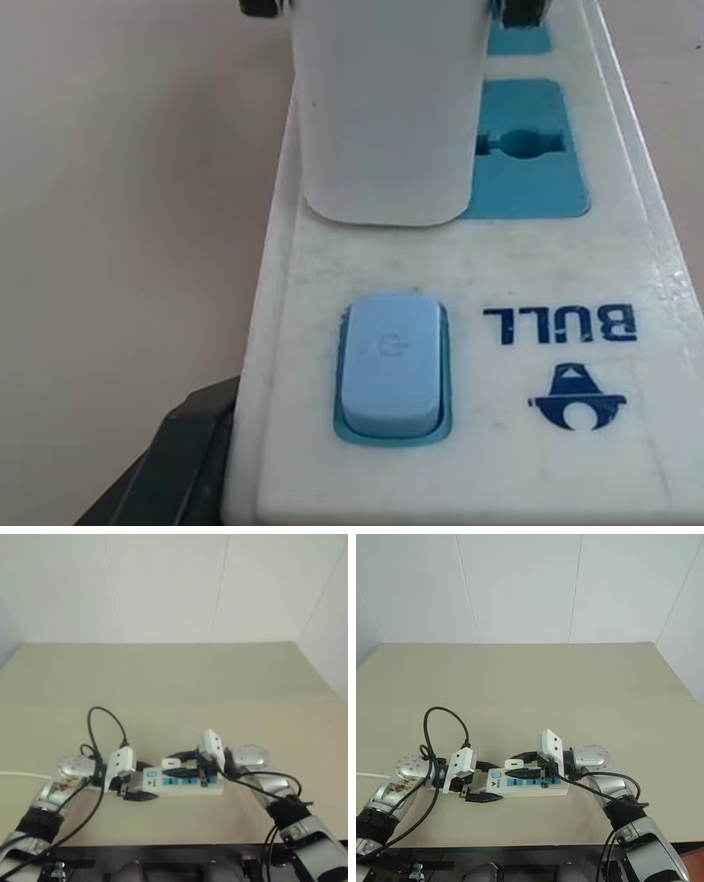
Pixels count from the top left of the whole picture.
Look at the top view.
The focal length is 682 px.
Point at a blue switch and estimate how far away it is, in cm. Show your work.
Pixel: (390, 371)
Endpoints: (337, 368), (450, 368)
Size in the image = 450 − 337 = 113 px
Actual size ≈ 1.3 cm
Distance = focal length × actual size ÷ size in the image = 682 × 1.3 ÷ 113 = 7.8 cm
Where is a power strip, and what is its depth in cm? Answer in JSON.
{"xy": [630, 443], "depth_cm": 7.4}
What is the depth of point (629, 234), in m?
0.092
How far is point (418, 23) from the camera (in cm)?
7.2
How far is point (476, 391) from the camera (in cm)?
7.9
